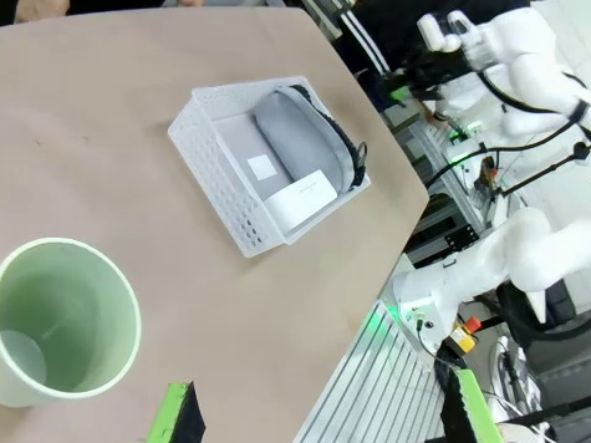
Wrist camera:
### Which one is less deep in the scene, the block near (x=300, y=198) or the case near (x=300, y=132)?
block

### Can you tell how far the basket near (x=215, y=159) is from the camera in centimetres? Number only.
51.9

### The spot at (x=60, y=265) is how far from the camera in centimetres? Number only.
24.4

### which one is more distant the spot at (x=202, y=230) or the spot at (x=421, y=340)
spot at (x=421, y=340)

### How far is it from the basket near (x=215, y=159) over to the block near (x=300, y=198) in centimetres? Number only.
11.9

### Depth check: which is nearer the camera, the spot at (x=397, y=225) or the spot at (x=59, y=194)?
spot at (x=59, y=194)

